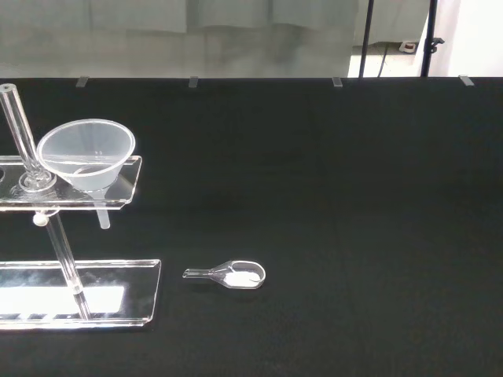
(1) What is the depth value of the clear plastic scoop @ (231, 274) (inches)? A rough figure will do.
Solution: 24 inches
